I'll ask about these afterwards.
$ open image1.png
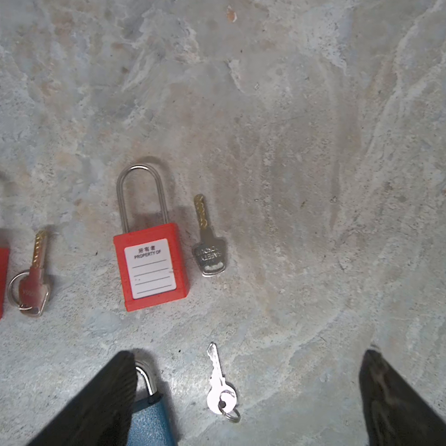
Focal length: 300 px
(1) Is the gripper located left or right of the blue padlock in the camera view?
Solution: Right.
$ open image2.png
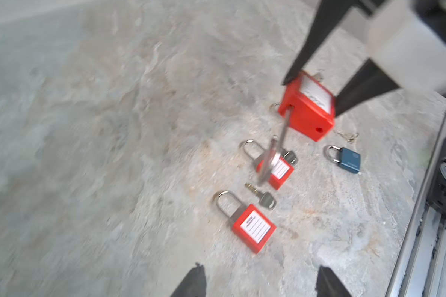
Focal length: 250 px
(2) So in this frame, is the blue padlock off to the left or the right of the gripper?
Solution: Right.
